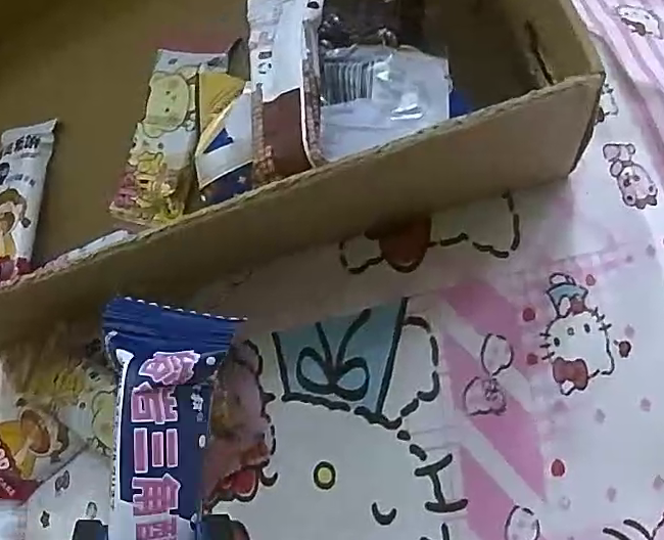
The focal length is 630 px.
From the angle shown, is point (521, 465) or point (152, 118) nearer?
point (521, 465)

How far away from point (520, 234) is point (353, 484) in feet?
0.334

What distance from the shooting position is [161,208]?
0.814 ft

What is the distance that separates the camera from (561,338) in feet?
0.637

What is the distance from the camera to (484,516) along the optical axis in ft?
0.593

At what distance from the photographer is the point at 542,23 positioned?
152mm

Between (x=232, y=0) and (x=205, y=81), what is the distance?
0.050 meters

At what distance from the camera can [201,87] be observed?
24.0cm

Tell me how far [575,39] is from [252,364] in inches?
6.37

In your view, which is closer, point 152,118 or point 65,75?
point 152,118

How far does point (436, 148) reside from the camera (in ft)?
0.472

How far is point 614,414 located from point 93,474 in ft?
0.660

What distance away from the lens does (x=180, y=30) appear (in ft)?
0.878

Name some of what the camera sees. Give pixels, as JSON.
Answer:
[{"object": "cardboard box", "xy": [209, 251]}]

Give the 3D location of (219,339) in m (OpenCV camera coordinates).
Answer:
(-0.023, 0.014, 0.126)

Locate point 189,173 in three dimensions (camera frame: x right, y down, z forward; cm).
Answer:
(-5.6, -4.0, 25.1)

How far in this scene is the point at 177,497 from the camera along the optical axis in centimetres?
11.0

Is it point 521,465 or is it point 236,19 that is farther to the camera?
point 236,19
